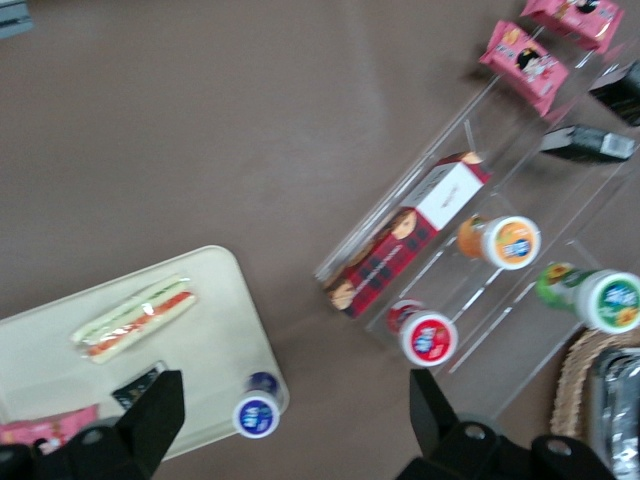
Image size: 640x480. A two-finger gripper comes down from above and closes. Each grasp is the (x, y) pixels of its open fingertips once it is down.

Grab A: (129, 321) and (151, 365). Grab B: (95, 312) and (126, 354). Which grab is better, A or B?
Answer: B

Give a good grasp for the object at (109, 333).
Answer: [[92, 307], [135, 355]]

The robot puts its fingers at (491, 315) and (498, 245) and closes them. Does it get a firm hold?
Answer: No

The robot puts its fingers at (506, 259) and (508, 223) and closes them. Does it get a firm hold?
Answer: No

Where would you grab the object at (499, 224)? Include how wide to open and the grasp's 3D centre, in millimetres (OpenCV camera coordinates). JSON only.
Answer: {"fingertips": [[493, 274], [503, 207]], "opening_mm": 75, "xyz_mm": [190, 1, 420]}

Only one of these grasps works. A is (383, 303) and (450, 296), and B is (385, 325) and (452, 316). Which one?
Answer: B

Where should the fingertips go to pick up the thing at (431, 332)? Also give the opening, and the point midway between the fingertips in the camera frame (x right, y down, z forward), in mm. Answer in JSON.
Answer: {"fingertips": [[396, 356], [444, 304]], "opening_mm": 77, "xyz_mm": [105, 99, 422]}

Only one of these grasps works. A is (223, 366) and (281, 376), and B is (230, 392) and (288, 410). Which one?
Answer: B

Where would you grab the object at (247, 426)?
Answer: [[229, 399], [286, 409]]

